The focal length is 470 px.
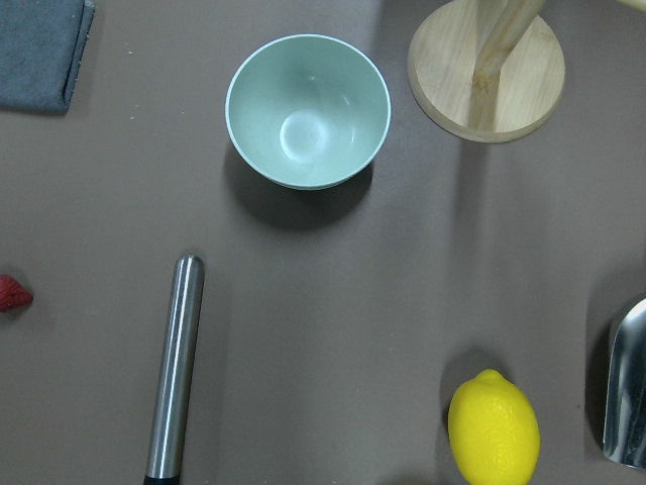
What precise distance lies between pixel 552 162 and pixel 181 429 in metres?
0.40

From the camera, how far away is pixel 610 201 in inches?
16.79

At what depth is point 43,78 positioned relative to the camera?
0.43m

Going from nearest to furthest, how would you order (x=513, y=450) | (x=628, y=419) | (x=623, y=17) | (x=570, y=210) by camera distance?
1. (x=513, y=450)
2. (x=628, y=419)
3. (x=570, y=210)
4. (x=623, y=17)

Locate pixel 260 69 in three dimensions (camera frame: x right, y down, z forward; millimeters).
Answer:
(-54, -146, 396)

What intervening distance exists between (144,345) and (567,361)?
358mm

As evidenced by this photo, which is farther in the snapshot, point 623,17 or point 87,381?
point 623,17

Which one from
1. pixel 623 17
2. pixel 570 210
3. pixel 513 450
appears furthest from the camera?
pixel 623 17

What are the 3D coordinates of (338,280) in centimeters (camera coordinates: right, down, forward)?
(1.3, 3.4, 40.7)

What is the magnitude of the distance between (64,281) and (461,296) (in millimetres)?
344

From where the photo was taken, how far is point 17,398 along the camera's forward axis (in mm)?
382

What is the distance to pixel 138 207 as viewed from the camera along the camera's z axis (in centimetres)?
41.7

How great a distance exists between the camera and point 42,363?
0.39 m

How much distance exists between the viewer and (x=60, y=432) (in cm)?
37.8

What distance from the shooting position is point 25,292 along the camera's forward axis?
39.1cm

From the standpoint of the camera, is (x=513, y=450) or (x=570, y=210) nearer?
(x=513, y=450)

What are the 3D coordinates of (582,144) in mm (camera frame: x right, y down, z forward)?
(243, -90, 437)

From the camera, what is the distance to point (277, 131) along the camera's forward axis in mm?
422

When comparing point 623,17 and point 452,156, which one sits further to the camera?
point 623,17

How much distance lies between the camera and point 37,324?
39.4 centimetres

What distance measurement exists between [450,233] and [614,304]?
0.505 ft

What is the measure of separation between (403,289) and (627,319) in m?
0.18

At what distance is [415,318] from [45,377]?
1.027 feet
